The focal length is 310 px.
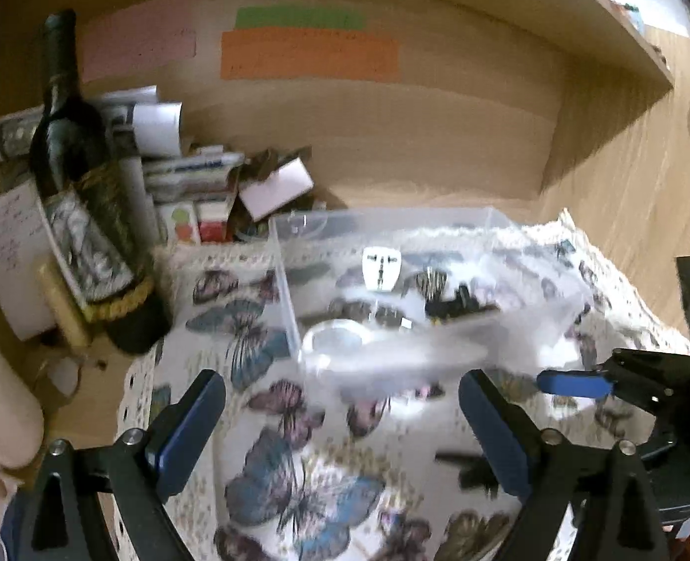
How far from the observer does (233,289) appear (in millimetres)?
278

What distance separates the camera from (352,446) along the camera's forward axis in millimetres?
178

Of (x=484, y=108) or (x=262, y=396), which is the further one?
(x=484, y=108)

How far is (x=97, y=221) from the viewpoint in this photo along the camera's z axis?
15.2 cm

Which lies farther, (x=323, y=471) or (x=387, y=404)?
(x=387, y=404)

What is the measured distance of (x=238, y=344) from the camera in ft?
0.76

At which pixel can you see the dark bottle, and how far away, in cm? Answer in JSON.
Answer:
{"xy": [90, 191], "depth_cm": 14.0}

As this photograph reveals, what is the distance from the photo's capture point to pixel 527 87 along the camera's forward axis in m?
0.34

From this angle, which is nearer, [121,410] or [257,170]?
[121,410]

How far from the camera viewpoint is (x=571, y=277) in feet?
0.74

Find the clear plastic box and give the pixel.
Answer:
(421, 285)

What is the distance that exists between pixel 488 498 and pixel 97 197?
0.33 metres

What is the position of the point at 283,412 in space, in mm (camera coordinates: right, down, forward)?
(-42, 91, 193)

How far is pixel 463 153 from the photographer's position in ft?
1.31

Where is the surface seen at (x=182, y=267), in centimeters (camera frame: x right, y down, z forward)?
(-15.7, -1.3, 26.5)

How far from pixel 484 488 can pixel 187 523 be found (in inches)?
7.41

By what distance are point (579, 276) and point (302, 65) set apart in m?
0.48

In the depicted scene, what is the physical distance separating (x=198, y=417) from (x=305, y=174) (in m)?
0.27

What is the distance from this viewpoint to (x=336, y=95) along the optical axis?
315mm
